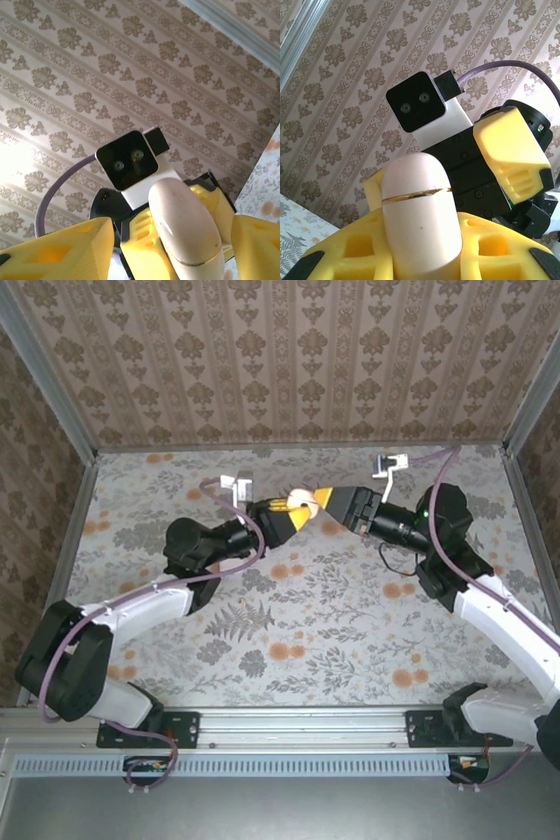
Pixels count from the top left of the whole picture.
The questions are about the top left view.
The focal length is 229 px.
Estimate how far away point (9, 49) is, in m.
0.659
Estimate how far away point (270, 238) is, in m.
0.070
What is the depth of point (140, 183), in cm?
20.0
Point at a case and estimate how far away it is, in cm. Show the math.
Location: (186, 227)
Edge pixels: (162, 242), (213, 219)
Span in the image = √((213 − 162)² + (242 − 219)²) = 56 px
Actual span ≈ 2.4 cm
Distance from the camera = focal length × actual span ÷ span in the image = 229 × 2.4 ÷ 56 = 9.8 cm
